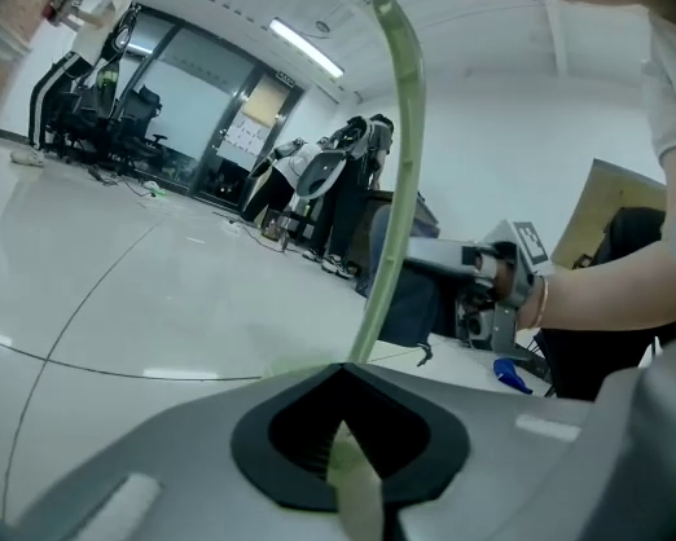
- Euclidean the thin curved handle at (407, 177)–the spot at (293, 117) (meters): 3.62
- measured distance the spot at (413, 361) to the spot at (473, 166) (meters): 1.75
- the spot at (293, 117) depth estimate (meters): 2.67
